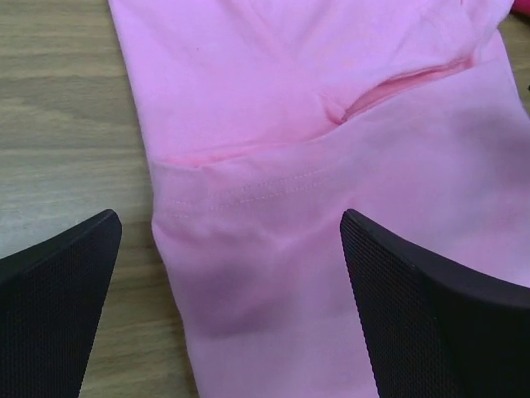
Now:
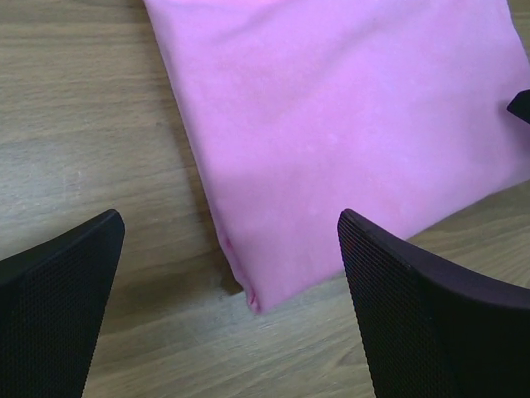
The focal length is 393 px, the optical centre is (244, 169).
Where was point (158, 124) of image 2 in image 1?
[170, 375]
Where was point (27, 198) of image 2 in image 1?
out of view
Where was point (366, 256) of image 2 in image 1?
on the gripper
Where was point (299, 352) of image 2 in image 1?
out of view
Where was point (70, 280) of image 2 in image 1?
on the gripper
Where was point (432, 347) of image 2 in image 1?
on the gripper
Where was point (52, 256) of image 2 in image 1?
on the gripper
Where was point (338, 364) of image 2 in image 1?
out of view
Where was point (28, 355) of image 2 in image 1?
on the gripper
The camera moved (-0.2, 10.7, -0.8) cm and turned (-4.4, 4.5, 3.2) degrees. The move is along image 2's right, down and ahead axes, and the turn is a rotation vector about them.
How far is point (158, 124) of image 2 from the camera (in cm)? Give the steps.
Same point in image 1: (170, 375)
Lens distortion: small
Without the rotation = (170, 375) rotated by (4.4, -4.5, -3.2) degrees = (152, 345)
Parallax in y = 345 - 124 = 221 px
Pixels from centre = 345 - 169 = 176 px
Depth = (focal length * move down - pixels from centre * move ahead) / parallax = (393 * 10.7 - 176 * (-0.8)) / 221 = (4205.1 - (-140.8)) / 221 = 4345.9 / 221 = 19.7 cm
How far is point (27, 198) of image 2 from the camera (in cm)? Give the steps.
Same point in image 1: out of view, so can't triangulate
Depth ~ 17.2 cm
